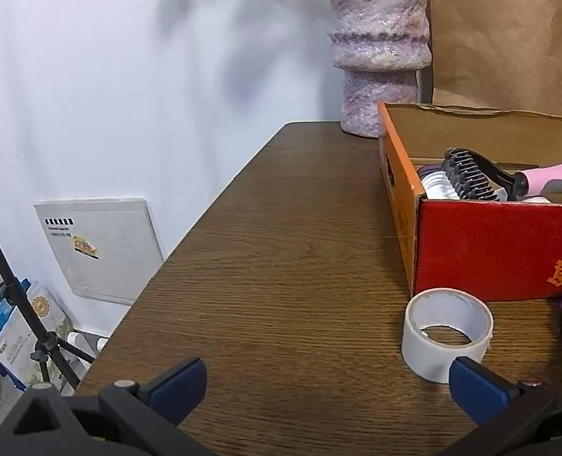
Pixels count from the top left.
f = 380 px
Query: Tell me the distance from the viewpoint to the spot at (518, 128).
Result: 349mm
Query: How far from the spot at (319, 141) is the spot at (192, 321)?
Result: 335mm
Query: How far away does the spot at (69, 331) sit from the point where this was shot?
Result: 1162mm
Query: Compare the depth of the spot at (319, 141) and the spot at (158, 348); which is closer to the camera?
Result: the spot at (158, 348)
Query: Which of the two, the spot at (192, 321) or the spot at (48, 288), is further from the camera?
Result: the spot at (48, 288)
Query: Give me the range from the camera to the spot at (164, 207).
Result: 798mm
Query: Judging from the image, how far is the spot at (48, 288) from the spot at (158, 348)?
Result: 1174mm
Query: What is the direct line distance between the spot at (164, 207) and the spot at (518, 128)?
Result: 681mm
